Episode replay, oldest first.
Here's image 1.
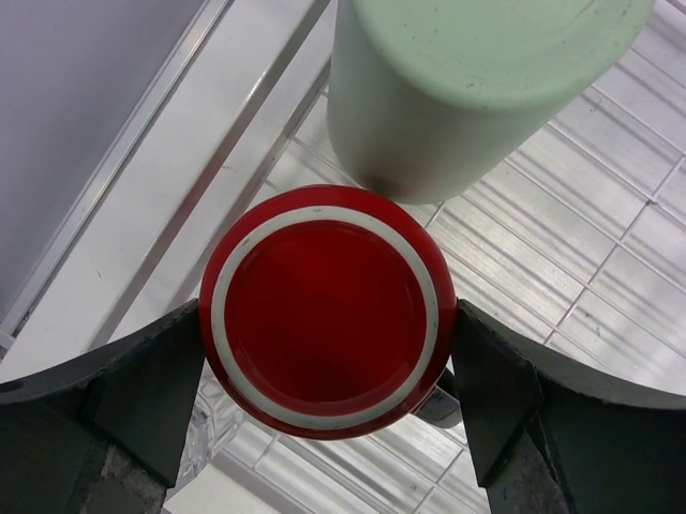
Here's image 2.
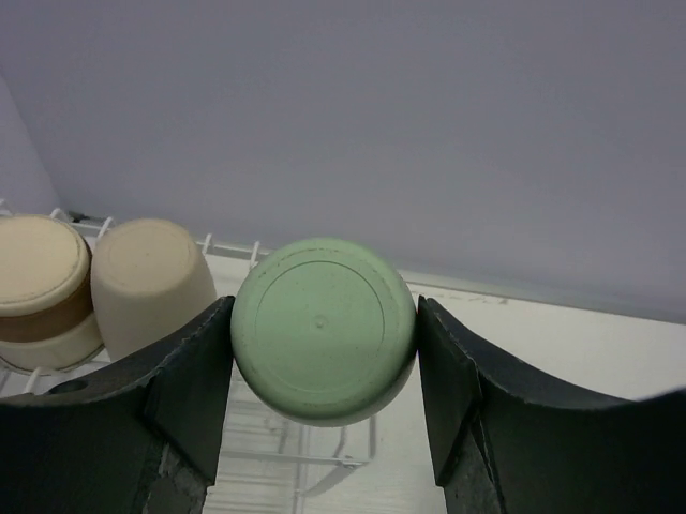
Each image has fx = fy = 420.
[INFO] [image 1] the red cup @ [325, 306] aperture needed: 8 centimetres
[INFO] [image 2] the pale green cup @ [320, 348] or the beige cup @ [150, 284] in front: The pale green cup
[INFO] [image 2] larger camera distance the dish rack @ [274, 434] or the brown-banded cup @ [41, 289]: The dish rack
